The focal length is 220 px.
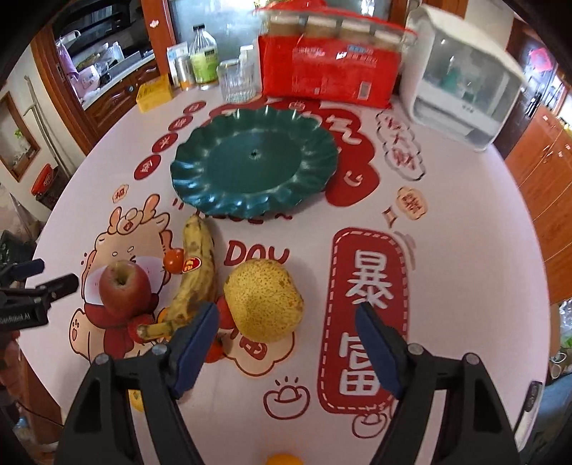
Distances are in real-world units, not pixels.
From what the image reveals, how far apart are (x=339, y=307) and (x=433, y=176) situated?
281 mm

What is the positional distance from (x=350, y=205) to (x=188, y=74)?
0.57 meters

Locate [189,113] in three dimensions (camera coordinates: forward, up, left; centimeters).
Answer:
(38.9, 29.8, 21.9)

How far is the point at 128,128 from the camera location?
0.39 m

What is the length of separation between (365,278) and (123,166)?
0.46 meters

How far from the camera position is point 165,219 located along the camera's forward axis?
0.861 feet

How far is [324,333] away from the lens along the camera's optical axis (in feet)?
0.67

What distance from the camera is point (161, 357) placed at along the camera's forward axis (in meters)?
0.07

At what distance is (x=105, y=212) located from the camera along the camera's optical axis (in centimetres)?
27.3

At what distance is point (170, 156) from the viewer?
32.0cm

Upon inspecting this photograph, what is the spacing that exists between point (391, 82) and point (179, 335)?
52.3cm

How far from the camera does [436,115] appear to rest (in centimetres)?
33.2

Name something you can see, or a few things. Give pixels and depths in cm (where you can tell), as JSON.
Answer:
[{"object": "red package", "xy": [329, 68], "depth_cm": 31.3}, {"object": "white appliance", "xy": [461, 75]}, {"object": "spotted banana", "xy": [195, 275], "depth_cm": 18.2}, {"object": "yellow pear", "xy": [265, 300], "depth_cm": 15.5}, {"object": "small orange", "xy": [282, 460]}, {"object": "red apple", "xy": [123, 288], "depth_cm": 17.1}]

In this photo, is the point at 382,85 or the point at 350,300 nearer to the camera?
the point at 350,300

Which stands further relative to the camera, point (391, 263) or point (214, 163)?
point (214, 163)

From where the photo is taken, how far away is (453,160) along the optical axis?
326 mm

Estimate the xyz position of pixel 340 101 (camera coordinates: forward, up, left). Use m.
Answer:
(0.387, 0.311, -0.116)

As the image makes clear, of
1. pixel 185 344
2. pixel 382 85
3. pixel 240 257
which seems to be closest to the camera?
pixel 185 344
